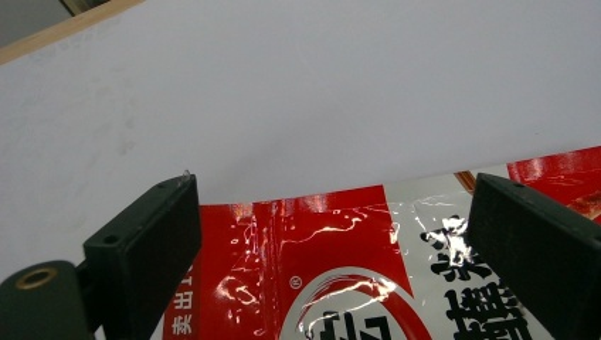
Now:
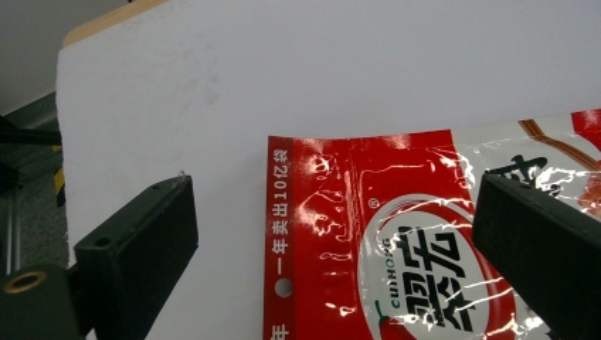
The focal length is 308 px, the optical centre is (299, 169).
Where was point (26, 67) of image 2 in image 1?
out of view
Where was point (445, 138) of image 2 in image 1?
[377, 195]
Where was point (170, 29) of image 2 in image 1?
[85, 62]
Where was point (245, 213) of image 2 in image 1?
hidden
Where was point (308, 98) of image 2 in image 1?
[232, 145]
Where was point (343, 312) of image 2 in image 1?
out of view
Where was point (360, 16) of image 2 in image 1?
[293, 47]
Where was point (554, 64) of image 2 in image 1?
[489, 102]
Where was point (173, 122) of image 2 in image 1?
[78, 178]
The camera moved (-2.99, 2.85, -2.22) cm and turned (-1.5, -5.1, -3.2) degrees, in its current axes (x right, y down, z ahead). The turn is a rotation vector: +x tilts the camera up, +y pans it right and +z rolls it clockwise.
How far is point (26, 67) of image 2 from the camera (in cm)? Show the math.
In image 1: out of view, so can't triangulate
Estimated depth: about 116.5 cm
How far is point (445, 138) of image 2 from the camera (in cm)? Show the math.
In image 1: (377, 195)
Lens distortion: small
With the camera's turn undone = (377, 195) rotated by (1.5, 5.1, 3.2) degrees = (405, 193)
Parallax in y = 193 - 138 = 55 px
Pixels from centre = 193 - 169 = 24 px
Depth = (focal length * move down - pixels from centre * move ahead) / parallax = (308 * 2.85 - 24 * (-2.22)) / 55 = (877.8 - (-53.28)) / 55 = 931.08 / 55 = 16.9 cm
